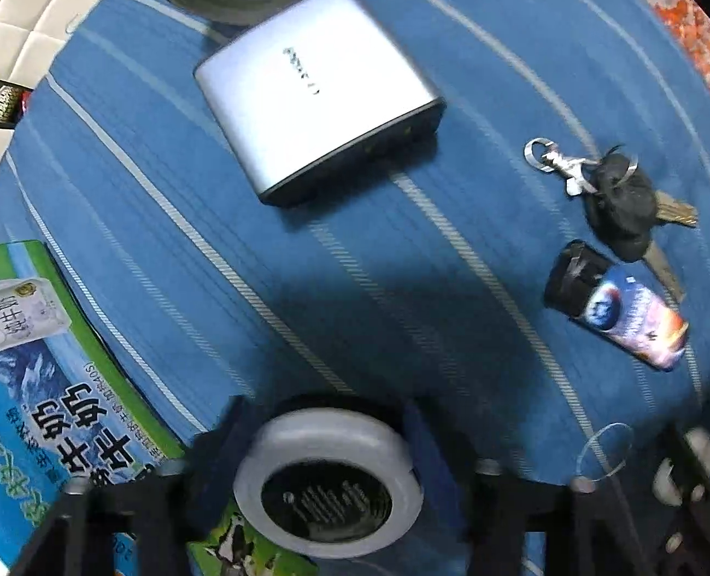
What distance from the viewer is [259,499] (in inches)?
3.86

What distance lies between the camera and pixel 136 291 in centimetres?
10.6

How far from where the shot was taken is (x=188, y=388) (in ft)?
0.374

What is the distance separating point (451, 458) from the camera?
0.072 meters

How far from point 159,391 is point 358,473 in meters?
0.084

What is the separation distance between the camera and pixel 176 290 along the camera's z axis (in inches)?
4.29

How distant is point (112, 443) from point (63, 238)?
96 millimetres

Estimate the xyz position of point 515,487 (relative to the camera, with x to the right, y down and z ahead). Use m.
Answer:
(0.037, 0.043, 0.058)

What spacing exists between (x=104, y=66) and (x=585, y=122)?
7.89 inches

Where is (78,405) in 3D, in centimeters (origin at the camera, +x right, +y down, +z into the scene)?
(-12.6, 5.2, 10.7)

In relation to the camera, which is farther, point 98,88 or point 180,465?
point 98,88

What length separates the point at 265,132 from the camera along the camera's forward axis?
8.0 centimetres

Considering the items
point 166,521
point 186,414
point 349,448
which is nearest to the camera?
point 166,521

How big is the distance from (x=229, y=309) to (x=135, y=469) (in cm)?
9.2

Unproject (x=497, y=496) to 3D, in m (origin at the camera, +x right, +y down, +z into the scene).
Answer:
(0.031, 0.043, 0.056)

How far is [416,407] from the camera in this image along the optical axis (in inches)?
3.73

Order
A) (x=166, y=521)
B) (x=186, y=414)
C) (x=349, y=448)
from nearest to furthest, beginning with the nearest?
1. (x=166, y=521)
2. (x=349, y=448)
3. (x=186, y=414)

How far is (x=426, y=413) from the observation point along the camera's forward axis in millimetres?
92

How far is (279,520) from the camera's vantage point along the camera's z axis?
0.100 meters

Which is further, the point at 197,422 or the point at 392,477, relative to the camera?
the point at 197,422

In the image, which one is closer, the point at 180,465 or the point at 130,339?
the point at 180,465

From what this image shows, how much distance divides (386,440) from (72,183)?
0.159 meters
